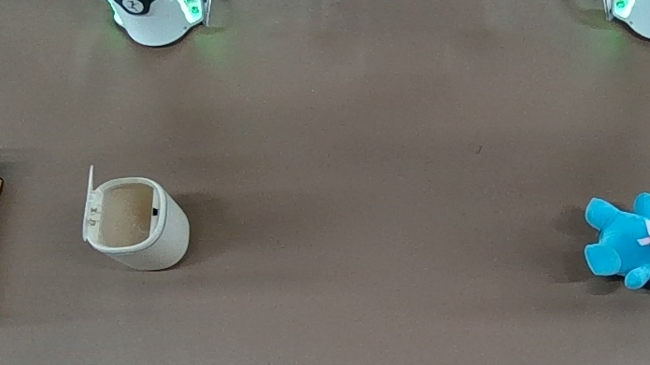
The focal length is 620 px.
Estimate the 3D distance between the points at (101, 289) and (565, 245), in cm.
84.2
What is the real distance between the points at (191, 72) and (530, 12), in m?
0.724
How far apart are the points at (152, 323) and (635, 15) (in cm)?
111.8
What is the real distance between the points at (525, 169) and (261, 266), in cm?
52.8
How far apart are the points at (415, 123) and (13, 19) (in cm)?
90.2
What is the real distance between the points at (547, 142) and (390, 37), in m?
0.392
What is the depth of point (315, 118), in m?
1.226
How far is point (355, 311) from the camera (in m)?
1.086
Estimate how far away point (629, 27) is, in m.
1.290
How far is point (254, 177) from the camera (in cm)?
118.5
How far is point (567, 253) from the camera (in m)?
1.111
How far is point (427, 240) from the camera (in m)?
1.129
